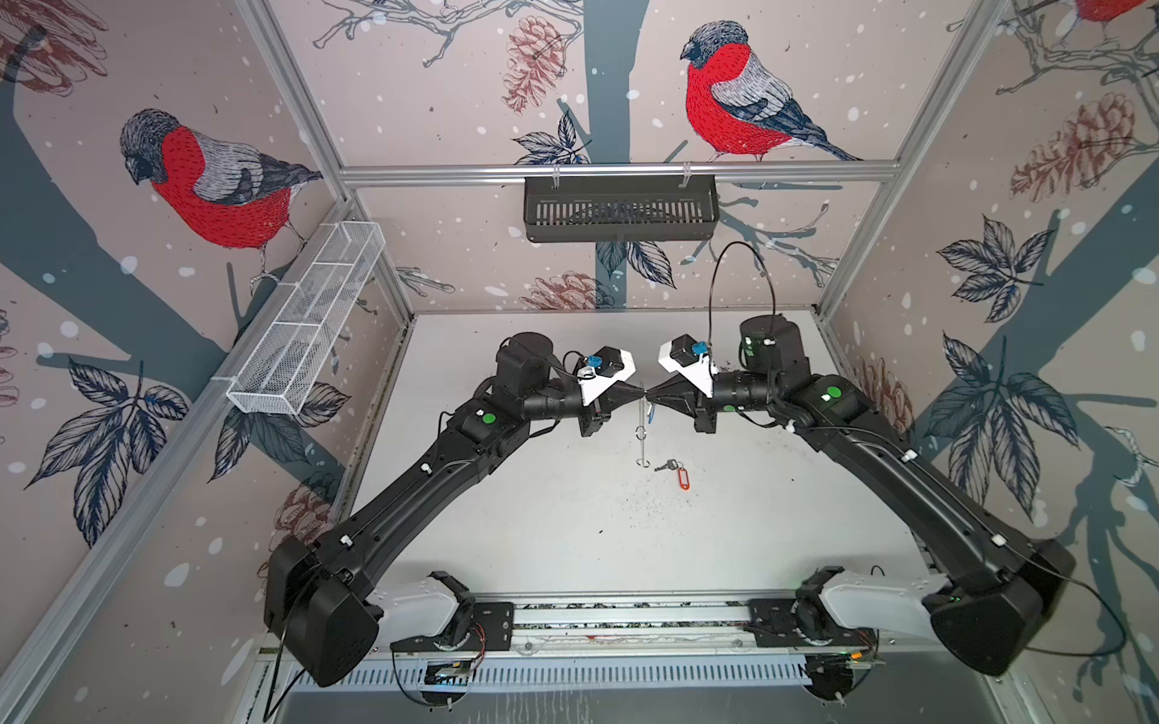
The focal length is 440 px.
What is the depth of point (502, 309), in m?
1.299
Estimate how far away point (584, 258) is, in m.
1.171
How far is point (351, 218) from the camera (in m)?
1.015
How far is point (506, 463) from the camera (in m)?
0.566
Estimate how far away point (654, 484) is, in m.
0.916
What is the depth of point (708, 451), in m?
0.963
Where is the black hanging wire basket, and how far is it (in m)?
(582, 212), 1.099 m
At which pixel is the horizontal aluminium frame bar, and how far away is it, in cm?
(772, 173), 97.2 cm
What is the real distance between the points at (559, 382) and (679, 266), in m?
0.693
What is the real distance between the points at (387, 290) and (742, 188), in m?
0.957
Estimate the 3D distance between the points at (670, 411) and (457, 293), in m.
0.816
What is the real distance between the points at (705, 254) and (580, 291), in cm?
35.9
